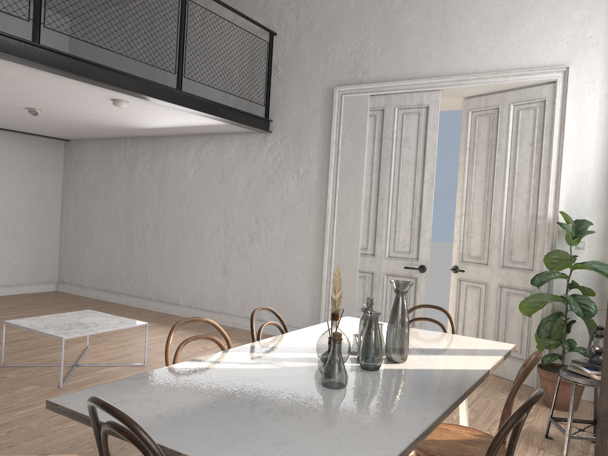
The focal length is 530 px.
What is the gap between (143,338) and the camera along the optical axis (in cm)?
584

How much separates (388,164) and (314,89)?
1.30 metres

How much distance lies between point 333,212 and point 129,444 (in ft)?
11.3

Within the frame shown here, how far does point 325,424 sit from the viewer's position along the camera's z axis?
5.54 ft

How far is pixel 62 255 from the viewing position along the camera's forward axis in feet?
28.2

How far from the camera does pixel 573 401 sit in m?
3.39

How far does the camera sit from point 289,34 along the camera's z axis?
6296mm

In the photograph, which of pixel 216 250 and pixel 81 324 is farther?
pixel 216 250

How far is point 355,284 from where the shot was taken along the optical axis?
581 cm

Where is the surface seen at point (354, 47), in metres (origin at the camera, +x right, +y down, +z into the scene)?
(0.56, -2.06, 5.84)

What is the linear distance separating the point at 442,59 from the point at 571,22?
1170 millimetres

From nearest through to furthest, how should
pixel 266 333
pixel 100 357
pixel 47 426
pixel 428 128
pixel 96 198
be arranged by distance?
pixel 47 426 < pixel 100 357 < pixel 428 128 < pixel 266 333 < pixel 96 198

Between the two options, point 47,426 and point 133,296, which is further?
point 133,296

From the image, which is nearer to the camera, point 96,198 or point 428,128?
point 428,128

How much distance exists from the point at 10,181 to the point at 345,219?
531 cm

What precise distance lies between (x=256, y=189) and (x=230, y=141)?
757 millimetres

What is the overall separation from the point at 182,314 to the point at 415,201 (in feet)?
11.7

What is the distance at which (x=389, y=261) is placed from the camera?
18.4 feet

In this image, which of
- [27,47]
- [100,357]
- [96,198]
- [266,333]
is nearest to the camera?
[27,47]

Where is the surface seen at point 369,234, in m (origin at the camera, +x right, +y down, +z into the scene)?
(0.72, 0.03, 5.76)

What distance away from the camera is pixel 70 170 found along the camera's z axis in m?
8.51

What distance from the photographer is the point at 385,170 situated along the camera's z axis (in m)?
5.66

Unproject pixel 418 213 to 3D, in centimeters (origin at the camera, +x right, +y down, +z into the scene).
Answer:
(119, -20, 548)
